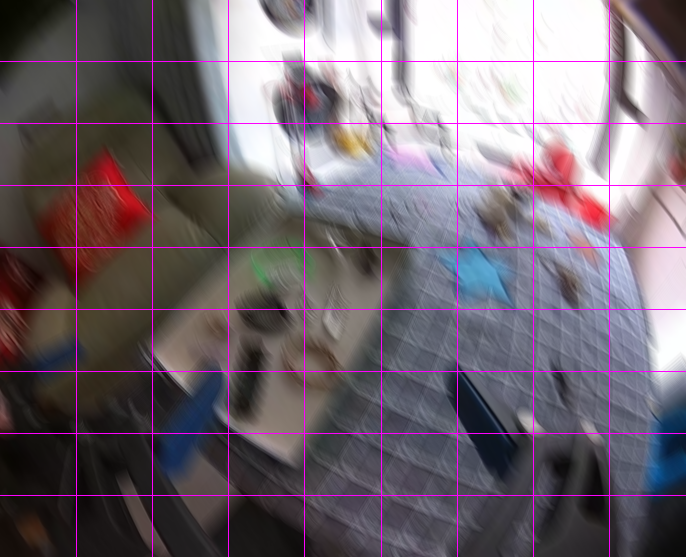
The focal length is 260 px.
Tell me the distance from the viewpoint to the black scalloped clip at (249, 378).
I'd estimate 25.2cm.
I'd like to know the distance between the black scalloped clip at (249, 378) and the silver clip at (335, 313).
Approximately 11.7cm.
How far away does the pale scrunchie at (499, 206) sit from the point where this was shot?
38.7cm, roughly.
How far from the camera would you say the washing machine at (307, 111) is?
Roughly 152.2cm.
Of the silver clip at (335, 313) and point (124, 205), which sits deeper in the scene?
Point (124, 205), it's more distant.
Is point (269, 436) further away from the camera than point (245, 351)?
nope
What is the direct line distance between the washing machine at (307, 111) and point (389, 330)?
Close to 181.6cm.
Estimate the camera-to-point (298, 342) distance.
It's roughly 27.6cm from the lens.
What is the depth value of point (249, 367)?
Roughly 25.9cm.
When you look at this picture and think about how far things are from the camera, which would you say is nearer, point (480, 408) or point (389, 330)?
Closer: point (480, 408)
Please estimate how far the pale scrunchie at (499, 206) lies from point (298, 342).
Just about 40.6cm.
